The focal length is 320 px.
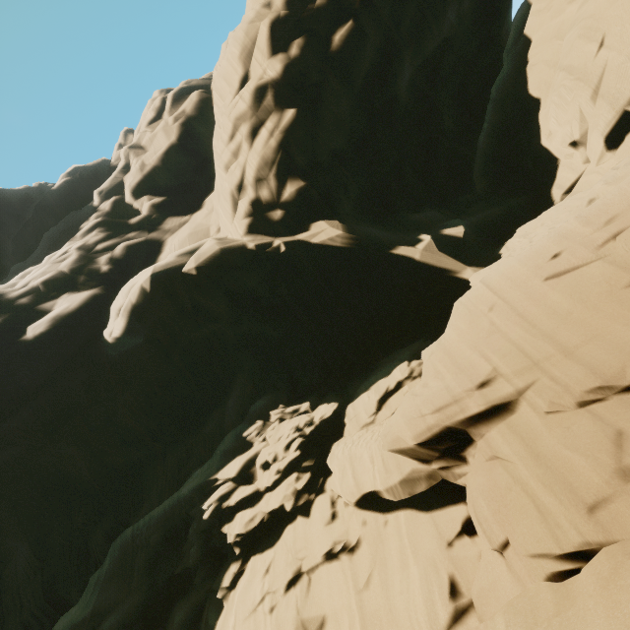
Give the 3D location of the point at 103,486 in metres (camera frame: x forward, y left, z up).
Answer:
(22.06, 14.79, -12.03)

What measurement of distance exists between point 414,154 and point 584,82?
36.1ft

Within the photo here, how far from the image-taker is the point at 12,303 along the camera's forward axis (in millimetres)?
29859

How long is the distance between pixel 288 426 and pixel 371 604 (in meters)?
7.96

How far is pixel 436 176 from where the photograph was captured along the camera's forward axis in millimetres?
22344

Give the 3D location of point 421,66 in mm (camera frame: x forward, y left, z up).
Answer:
(23156, -7851, 18272)

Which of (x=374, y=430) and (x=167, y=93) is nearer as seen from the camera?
(x=374, y=430)

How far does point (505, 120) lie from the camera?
18.7m

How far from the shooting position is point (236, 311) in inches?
834

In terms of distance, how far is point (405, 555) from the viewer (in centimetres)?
918

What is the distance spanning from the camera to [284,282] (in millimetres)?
20156

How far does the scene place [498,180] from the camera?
19016mm

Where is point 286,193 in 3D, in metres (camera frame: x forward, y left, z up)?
(21.17, 1.89, 8.17)

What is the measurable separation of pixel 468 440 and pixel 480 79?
1073 inches

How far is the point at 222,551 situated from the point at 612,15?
1032 inches

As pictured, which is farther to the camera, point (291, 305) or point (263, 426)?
point (291, 305)

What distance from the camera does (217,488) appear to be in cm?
1516

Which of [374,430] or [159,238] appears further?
[159,238]

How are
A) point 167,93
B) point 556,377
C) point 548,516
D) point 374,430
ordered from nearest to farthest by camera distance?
point 548,516 → point 556,377 → point 374,430 → point 167,93

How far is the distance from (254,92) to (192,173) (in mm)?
18012

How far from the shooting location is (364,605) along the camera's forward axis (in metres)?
8.95

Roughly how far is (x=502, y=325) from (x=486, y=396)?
246 centimetres

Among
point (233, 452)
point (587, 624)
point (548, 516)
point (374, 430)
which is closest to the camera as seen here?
point (587, 624)
